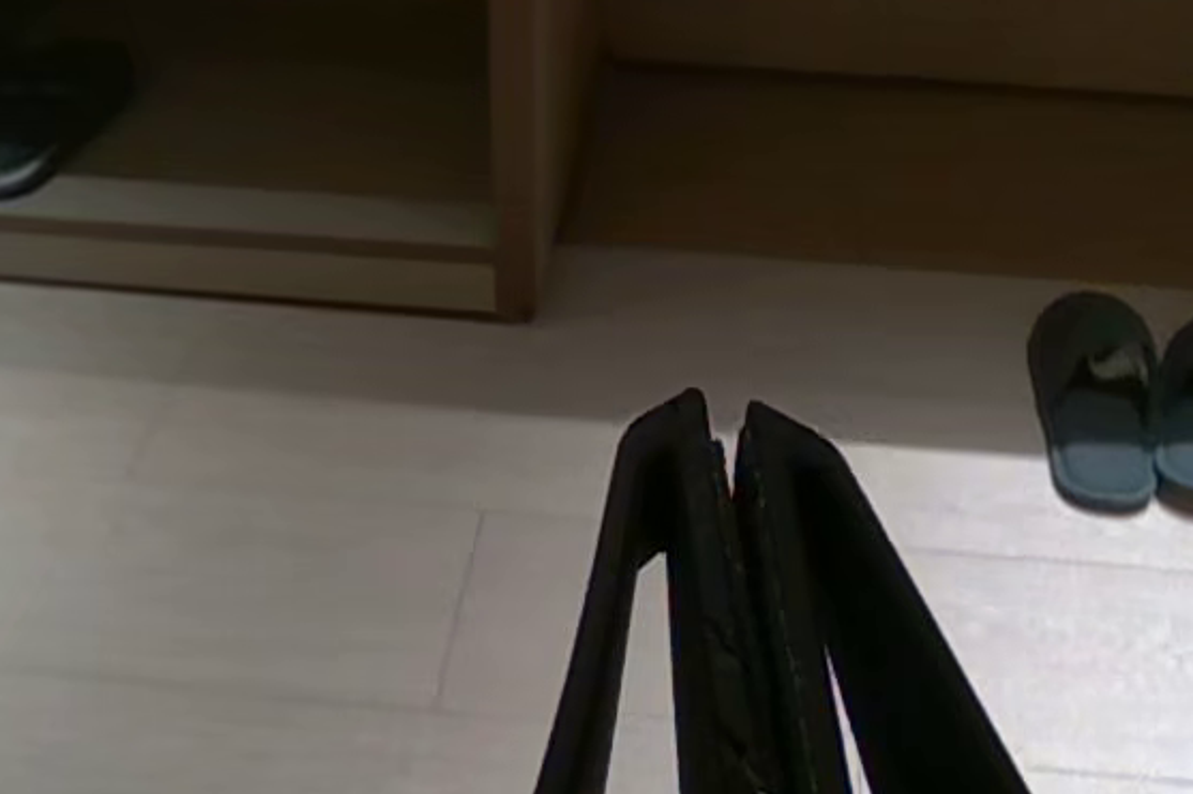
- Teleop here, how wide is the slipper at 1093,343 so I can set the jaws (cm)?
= 9.6
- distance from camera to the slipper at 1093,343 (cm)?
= 118.9
